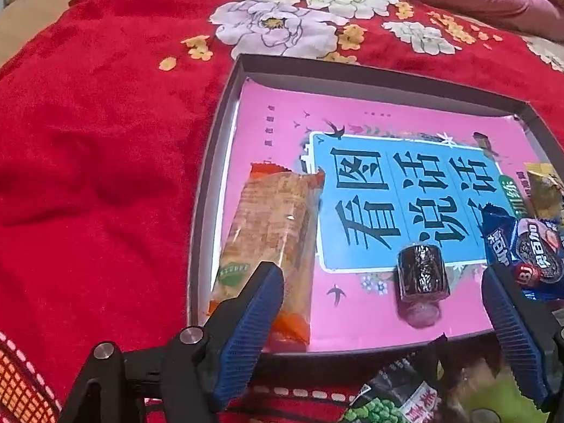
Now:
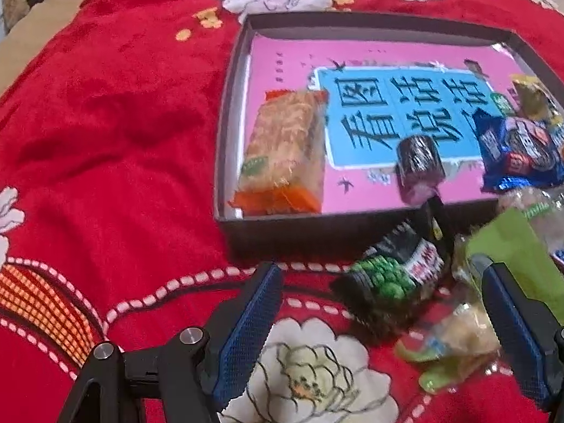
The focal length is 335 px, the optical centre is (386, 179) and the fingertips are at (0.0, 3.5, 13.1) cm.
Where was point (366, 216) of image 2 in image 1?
[363, 356]
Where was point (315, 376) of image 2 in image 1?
out of view
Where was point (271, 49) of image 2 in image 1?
[263, 99]
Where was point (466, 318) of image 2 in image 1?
out of view
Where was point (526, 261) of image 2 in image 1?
[529, 416]
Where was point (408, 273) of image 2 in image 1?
[405, 418]
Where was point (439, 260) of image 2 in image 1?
[438, 400]
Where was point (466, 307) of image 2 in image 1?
out of view
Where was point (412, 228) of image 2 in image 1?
[412, 365]
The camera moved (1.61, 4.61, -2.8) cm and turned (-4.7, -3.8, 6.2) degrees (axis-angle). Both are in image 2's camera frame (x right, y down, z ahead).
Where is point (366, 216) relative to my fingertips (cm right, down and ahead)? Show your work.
Same point in image 1: (363, 356)
Lens distortion: too large to triangulate
Depth ≈ 16.1 cm
Right of the camera = (x − centre x) × depth / focal length = (366 − 386) × 16.1 / 335 = -1.0 cm
Down from the camera = (y − centre y) × depth / focal length = (216 − 179) × 16.1 / 335 = 1.8 cm
From the fingertips = (right, down, depth) − fingertips = (-1.0, 1.8, 16.1) − (0.0, 3.5, 13.1) = (-1.0, -1.7, 3.0) cm
Between the fingers? no
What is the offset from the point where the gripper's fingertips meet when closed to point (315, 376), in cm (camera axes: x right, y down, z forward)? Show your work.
Same point in image 1: out of view, so can't triangulate
Depth ≈ 13.3 cm
Right of the camera ≈ -3.3 cm
Down from the camera ≈ 9.1 cm
From the fingertips = (right, down, depth) − fingertips = (-3.3, 9.1, 13.3) − (0.0, 3.5, 13.1) = (-3.3, 5.6, 0.2) cm
Between the fingers? no
